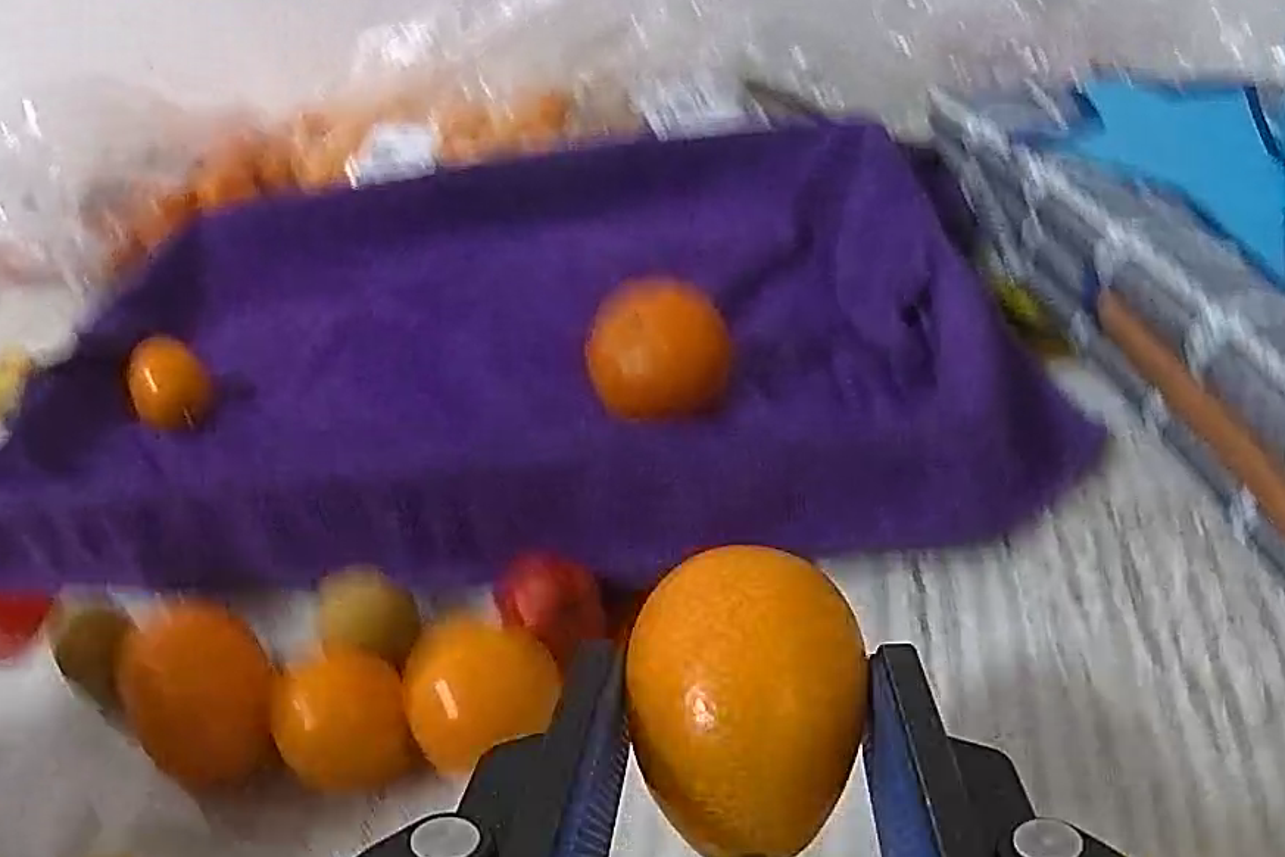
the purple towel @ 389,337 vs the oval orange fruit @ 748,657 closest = oval orange fruit
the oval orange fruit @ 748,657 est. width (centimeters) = 3.1
